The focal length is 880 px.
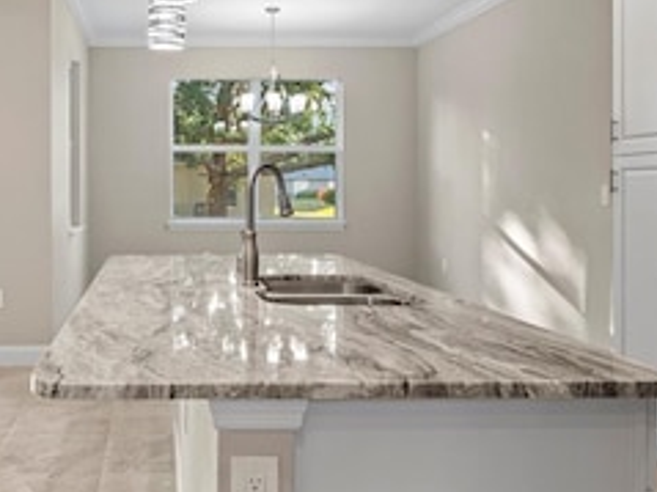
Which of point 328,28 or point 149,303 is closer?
point 149,303

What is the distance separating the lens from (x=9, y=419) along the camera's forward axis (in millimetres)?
4297

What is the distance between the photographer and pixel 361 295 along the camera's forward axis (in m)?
2.71

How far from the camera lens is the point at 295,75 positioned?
8.95 metres

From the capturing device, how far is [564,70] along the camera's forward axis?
20.4 feet

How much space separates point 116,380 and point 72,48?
20.3 feet

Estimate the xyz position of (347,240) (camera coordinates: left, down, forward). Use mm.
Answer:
(-154, -59, 9222)

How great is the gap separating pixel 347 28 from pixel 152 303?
22.3 ft

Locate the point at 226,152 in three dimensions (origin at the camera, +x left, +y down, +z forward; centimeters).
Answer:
(106, -96, 889)

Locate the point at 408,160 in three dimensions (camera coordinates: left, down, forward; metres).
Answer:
(-0.76, -0.88, 9.25)

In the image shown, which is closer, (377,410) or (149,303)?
(377,410)

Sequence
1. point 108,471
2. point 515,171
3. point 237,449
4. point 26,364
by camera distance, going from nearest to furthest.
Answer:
point 237,449 < point 108,471 < point 26,364 < point 515,171

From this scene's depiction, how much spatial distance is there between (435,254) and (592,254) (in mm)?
2772

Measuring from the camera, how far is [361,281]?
2970 mm

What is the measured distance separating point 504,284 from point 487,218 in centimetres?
57

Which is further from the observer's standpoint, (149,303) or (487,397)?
(149,303)

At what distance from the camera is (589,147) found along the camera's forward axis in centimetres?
596

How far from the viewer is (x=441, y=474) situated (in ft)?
4.90

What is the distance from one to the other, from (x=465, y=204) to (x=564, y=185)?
1693 millimetres

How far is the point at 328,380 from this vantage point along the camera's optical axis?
1361 millimetres

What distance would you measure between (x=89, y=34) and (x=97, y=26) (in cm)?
29

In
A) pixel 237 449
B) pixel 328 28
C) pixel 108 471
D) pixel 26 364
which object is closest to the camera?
pixel 237 449

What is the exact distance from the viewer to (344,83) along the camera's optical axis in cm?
906
